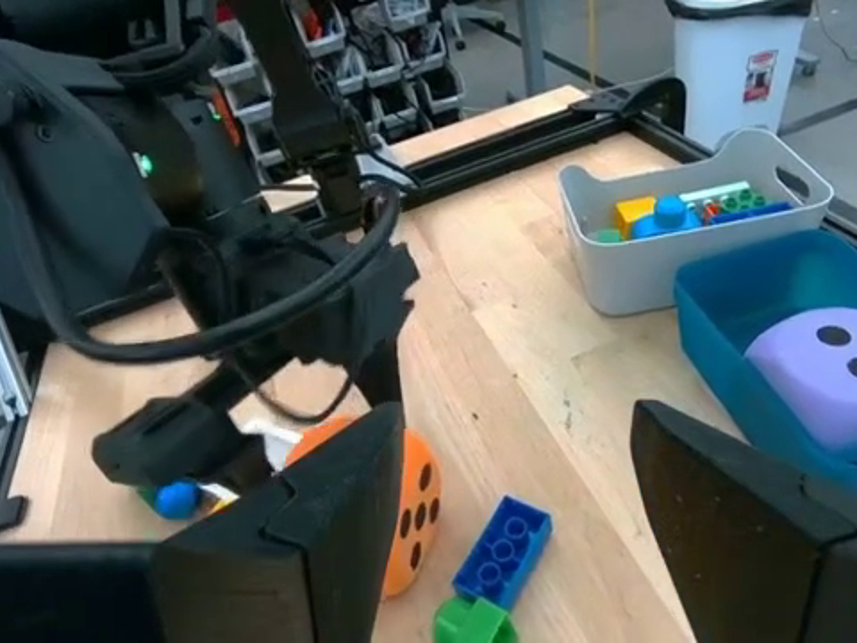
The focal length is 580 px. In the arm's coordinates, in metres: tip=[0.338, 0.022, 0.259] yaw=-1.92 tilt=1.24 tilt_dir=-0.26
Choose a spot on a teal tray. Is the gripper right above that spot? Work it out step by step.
Teal tray: pixel (797, 274)
Going straight down, the gripper lands: below the picture
Error right in the picture ~ 0.204 m
Error up in the picture ~ 0.297 m
Picture right, in the arm's axes = (cos(yaw), sin(yaw)) = (cos(-1.92), sin(-1.92)) = (-0.342, -0.940)
Picture up, in the arm's axes = (-sin(yaw), cos(yaw)) = (0.940, -0.342)
Move = error right * picture right + error up * picture up = 0.204 * (-0.342, -0.940) + 0.297 * (0.940, -0.342) = (0.209, -0.293) m
Goal = tip + move = (0.338, 0.022) + (0.209, -0.293) = (0.547, -0.271) m
Distance to move = sqrt(0.209**2 + (-0.293)**2) = 0.360 m
Lined up (within 0.02 m)? 0.360 >= 0.02, so no
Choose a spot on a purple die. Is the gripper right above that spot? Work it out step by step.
Purple die: pixel (847, 368)
Going straight down, the gripper lands: below the picture
Error right in the picture ~ 0.164 m
Error up in the picture ~ 0.154 m
Picture right, in the arm's axes = (cos(yaw), sin(yaw)) = (cos(-1.92), sin(-1.92)) = (-0.342, -0.940)
Picture up, in the arm's axes = (-sin(yaw), cos(yaw)) = (0.940, -0.342)
Move = error right * picture right + error up * picture up = 0.164 * (-0.342, -0.940) + 0.154 * (0.940, -0.342) = (0.089, -0.207) m
Goal = tip + move = (0.338, 0.022) + (0.089, -0.207) = (0.427, -0.185) m
Distance to move = sqrt(0.089**2 + (-0.207)**2) = 0.225 m
Lined up (within 0.02 m)? 0.225 >= 0.02, so no
